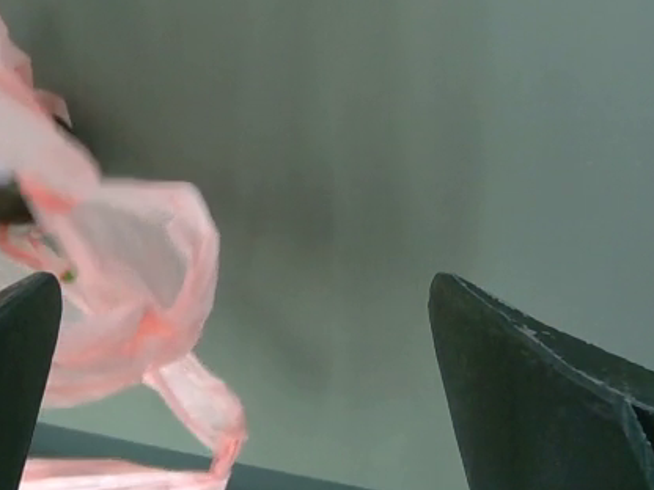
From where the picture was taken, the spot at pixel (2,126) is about 19.5 cm away.
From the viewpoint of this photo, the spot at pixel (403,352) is 29.4 cm away.
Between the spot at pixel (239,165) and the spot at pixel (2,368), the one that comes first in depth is the spot at pixel (2,368).
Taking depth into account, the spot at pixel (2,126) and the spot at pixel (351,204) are 15.9 cm apart.
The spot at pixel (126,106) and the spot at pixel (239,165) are 7.4 cm apart.
